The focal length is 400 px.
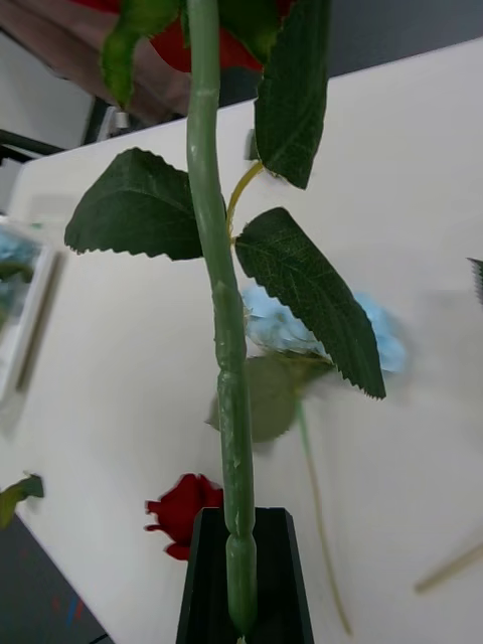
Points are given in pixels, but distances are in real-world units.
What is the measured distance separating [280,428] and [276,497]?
0.07 m

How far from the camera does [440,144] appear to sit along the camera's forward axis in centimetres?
35.0

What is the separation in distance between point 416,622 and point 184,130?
648 millimetres

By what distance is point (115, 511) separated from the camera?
544 millimetres

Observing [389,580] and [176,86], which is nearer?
[389,580]

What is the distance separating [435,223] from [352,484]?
0.24 meters

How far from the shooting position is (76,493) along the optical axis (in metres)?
0.61

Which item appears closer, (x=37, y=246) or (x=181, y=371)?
(x=181, y=371)

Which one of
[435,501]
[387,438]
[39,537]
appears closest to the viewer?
[435,501]

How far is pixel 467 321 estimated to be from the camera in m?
0.31

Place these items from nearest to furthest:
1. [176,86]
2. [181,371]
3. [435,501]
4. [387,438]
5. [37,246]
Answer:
1. [435,501]
2. [387,438]
3. [181,371]
4. [37,246]
5. [176,86]

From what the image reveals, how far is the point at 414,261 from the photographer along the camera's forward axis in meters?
0.35

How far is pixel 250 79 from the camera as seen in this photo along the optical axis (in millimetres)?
1644

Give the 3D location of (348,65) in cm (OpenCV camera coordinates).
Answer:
(38.9, -89.2, 135.5)

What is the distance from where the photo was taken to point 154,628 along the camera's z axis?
1.510 feet

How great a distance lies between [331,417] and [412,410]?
7.3 cm

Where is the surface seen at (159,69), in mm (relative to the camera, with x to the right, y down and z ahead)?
(-301, -991, 1530)

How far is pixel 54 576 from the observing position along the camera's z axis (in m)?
1.91

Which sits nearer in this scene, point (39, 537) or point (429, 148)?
point (429, 148)

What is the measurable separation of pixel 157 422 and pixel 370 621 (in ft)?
1.04

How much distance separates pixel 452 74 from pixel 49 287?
748 millimetres

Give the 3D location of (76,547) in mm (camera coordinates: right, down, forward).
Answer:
(-238, 336, 584)

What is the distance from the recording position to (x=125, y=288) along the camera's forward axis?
2.065ft
